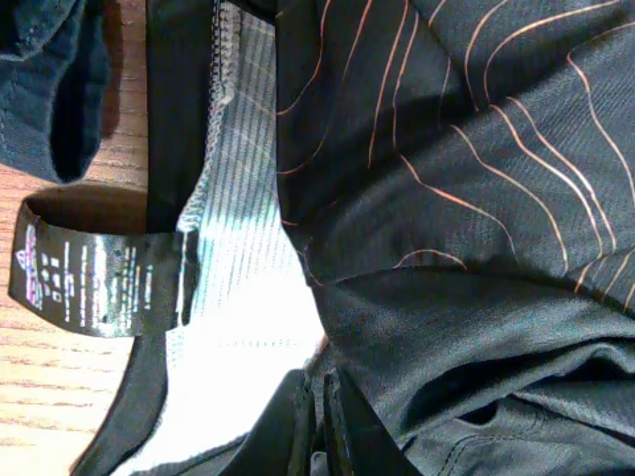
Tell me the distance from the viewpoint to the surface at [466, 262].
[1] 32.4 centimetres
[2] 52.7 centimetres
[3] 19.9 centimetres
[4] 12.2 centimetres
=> [4] 12.2 centimetres
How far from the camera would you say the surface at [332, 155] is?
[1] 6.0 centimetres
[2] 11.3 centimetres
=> [2] 11.3 centimetres
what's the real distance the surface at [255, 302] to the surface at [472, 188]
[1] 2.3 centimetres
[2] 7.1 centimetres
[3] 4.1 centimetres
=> [2] 7.1 centimetres
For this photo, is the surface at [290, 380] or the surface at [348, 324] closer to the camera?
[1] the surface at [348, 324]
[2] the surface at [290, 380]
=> [2] the surface at [290, 380]
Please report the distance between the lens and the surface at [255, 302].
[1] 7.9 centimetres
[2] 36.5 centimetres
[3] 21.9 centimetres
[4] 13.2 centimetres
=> [4] 13.2 centimetres
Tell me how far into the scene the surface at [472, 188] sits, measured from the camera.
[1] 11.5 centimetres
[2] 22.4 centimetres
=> [1] 11.5 centimetres
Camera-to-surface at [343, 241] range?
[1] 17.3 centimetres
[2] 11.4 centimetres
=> [2] 11.4 centimetres
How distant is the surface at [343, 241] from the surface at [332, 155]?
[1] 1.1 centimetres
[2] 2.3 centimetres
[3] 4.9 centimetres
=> [2] 2.3 centimetres
